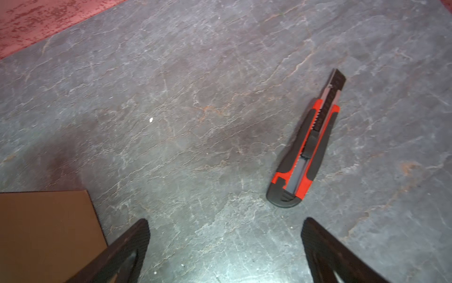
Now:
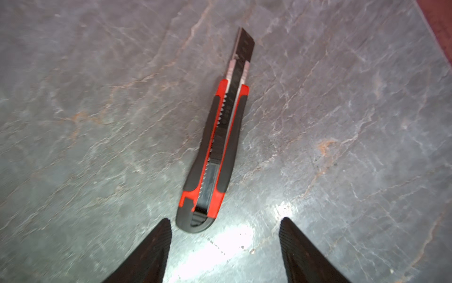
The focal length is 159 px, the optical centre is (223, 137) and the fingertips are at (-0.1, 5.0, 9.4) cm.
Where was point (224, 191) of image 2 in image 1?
[312, 180]
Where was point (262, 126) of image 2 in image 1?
[346, 139]
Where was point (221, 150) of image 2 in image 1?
[313, 149]
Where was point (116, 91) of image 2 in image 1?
[236, 96]
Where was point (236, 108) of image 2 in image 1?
[327, 120]
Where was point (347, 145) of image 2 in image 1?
[431, 171]
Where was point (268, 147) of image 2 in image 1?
[350, 157]
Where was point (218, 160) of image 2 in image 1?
[308, 156]
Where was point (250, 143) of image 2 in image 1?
[334, 150]
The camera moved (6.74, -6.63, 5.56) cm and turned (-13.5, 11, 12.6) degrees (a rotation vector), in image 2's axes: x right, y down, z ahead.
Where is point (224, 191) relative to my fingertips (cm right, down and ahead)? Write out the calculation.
Match in image 1: (312, 180)
Lens distortion: small
Corrected for the turn = (312, 180) rotated by (13.5, -11, -12.6) degrees = (277, 125)
Parallax in y = 125 - 191 = -66 px
Pixels from centre = 125 - 137 = -12 px
Depth = (focal length * move down - pixels from centre * move ahead) / parallax = (159 * (-6.63) - (-12) * 5.56) / (-66) = (-1054.17 - (-66.72)) / (-66) = -987.45 / (-66) = 15.0 cm
Right of the camera ≈ 0.1 cm
Down from the camera ≈ 4.8 cm
Offset = (right, down, depth) - fingertips = (0.1, 4.8, 15.0) - (-0.1, 5.0, 9.4) = (0.2, -0.2, 5.6) cm
Would the fingertips close on that exact spot? no
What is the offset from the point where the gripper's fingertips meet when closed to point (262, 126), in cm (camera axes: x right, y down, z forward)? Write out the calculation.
Match in image 1: (346, 139)
Lens distortion: small
Corrected for the turn = (346, 139) rotated by (13.5, -11, -12.6) degrees = (301, 81)
Parallax in y = 81 - 126 = -45 px
Pixels from centre = 81 - 137 = -56 px
Depth = (focal length * move down - pixels from centre * move ahead) / parallax = (159 * (-6.63) - (-56) * 5.56) / (-45) = (-1054.17 - (-311.36)) / (-45) = -742.81 / (-45) = 16.5 cm
Right of the camera ≈ 4.1 cm
Down from the camera ≈ -1.0 cm
Offset = (right, down, depth) - fingertips = (4.1, -1.0, 16.5) - (-0.1, 5.0, 9.4) = (4.2, -6.0, 7.1) cm
Would the fingertips close on that exact spot? no
